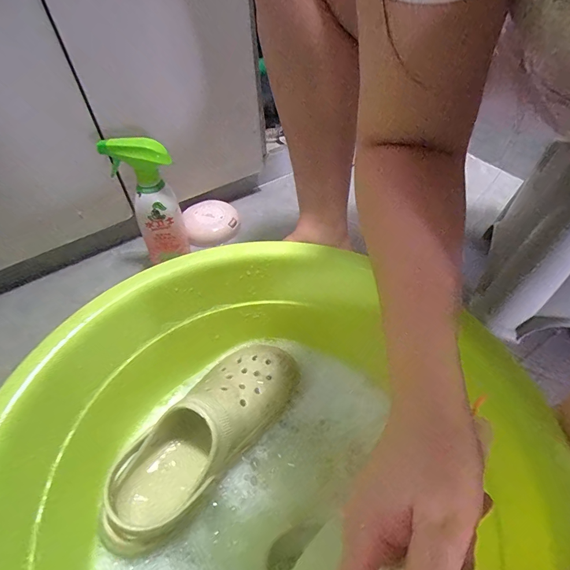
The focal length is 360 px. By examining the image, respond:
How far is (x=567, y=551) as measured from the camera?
22.9cm

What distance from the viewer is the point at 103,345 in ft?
1.23

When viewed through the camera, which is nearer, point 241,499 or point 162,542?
point 162,542

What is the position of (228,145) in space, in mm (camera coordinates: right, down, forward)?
(-114, -278, 721)

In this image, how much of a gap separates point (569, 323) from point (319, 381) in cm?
35.7

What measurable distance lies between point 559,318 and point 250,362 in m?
0.43

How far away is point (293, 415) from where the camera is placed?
0.45 metres

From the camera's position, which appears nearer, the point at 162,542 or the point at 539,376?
the point at 162,542

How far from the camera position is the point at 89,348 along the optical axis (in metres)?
0.36

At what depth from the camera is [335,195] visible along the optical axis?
21.50 inches

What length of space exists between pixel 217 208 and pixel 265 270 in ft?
1.20

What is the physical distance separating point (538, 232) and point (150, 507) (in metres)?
0.58

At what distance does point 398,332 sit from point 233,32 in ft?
1.83

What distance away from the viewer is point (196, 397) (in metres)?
0.40

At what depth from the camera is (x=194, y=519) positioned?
1.229ft

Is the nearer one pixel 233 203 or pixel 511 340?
pixel 511 340

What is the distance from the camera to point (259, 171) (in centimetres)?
79.8

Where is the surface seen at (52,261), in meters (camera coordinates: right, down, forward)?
(-0.417, -0.043, 0.647)

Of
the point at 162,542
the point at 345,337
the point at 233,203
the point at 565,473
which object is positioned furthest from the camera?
the point at 233,203

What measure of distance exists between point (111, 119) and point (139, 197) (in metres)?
0.15

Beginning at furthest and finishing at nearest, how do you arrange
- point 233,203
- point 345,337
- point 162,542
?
point 233,203
point 345,337
point 162,542

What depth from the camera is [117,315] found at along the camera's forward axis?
0.37m

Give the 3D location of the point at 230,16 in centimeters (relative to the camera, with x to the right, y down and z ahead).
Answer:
(-8.3, -41.3, 55.4)
